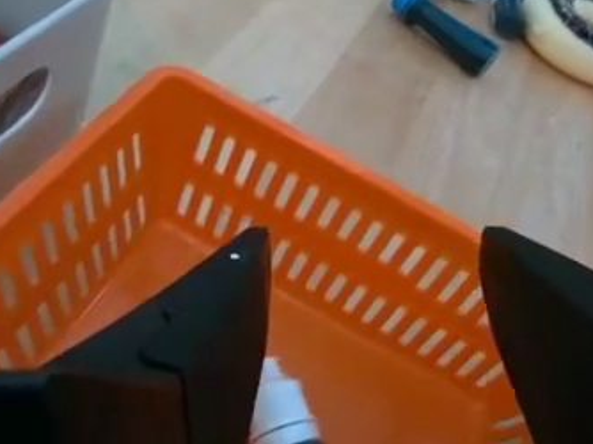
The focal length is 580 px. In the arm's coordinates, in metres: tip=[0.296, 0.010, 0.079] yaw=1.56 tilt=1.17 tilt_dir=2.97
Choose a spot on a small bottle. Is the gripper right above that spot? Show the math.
Small bottle: pixel (286, 434)
Going straight down, the gripper lands at: (251, 409)
Offset right in the image ≈ 0.008 m
Offset up in the image ≈ -0.010 m
Image right, in the arm's axes = (cos(yaw), sin(yaw)) = (cos(1.56), sin(1.56)) = (0.011, 1.000)
Image up, in the arm's axes = (-sin(yaw), cos(yaw)) = (-1.000, 0.011)
Move = offset right * image right + offset up * image up = 0.008 * (0.011, 1.000) + (-0.010) * (-1.000, 0.011) = (0.010, 0.008) m
Target = tip + move = (0.296, 0.010) + (0.010, 0.008) = (0.306, 0.018) m
Length of the move = sqrt(0.010^2 + 0.008^2) = 0.013 m
Lined up (within 0.02 m)? 0.013 < 0.02, so yes
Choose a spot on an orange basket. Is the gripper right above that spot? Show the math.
Orange basket: pixel (187, 167)
Going straight down, the gripper lands at: (251, 409)
Offset right in the image ≈ -0.034 m
Offset up in the image ≈ 0.057 m
Image right, in the arm's axes = (cos(yaw), sin(yaw)) = (cos(1.56), sin(1.56)) = (0.011, 1.000)
Image up, in the arm's axes = (-sin(yaw), cos(yaw)) = (-1.000, 0.011)
Move = offset right * image right + offset up * image up = -0.034 * (0.011, 1.000) + 0.057 * (-1.000, 0.011) = (-0.057, -0.033) m
Target = tip + move = (0.296, 0.010) + (-0.057, -0.033) = (0.239, -0.023) m
Length of the move = sqrt((-0.057)^2 + (-0.033)^2) = 0.066 m
Lined up (within 0.02 m)? 0.066 >= 0.02, so no
